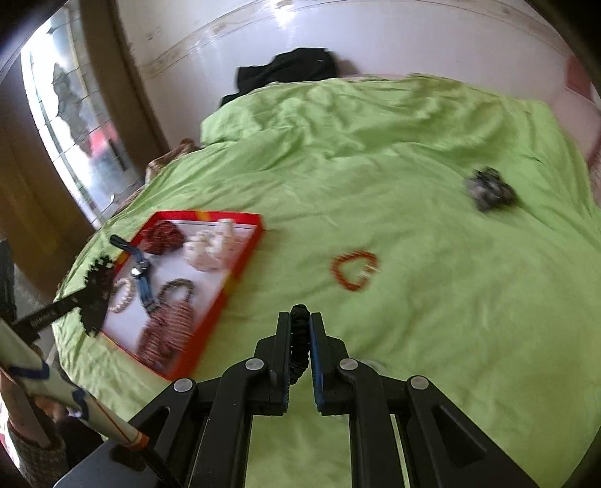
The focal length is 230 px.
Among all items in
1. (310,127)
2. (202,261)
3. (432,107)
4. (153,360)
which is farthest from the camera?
(310,127)

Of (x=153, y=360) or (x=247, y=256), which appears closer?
(x=153, y=360)

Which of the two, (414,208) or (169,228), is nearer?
(414,208)

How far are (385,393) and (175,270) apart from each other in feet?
1.137

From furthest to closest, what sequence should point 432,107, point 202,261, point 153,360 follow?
1. point 432,107
2. point 202,261
3. point 153,360

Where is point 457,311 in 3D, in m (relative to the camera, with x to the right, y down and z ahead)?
(0.181, 0.059, 0.209)

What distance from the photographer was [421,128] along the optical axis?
1.223 ft

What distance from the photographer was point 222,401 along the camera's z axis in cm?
5.7

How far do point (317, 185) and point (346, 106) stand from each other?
8.83 inches

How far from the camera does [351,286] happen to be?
26.3 centimetres

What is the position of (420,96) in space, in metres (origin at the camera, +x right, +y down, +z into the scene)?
(0.268, -0.352, 0.353)

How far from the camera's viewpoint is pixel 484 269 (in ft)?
0.756

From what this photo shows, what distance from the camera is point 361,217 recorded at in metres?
0.336

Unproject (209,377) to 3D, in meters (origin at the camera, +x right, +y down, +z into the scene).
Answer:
(-0.095, 0.129, 0.215)

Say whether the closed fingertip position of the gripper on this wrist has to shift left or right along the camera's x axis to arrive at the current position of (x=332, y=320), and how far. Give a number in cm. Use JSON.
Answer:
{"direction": "right", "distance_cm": 3.8}

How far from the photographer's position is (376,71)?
1.771ft

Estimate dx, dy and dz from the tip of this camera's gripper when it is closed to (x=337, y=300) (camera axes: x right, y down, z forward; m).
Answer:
(0.045, 0.010, 0.126)

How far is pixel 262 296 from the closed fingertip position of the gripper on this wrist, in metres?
0.156

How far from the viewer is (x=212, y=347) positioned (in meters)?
0.242

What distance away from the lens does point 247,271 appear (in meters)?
0.313

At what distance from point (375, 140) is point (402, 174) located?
0.107 meters

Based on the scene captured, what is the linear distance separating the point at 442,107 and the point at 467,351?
466mm

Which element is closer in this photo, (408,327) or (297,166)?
(408,327)

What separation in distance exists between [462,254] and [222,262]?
33.1cm

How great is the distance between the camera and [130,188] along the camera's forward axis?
913 millimetres

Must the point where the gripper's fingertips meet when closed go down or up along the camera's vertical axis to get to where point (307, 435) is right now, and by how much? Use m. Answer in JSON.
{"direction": "down", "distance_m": 0.120}

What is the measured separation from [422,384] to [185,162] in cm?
72.5
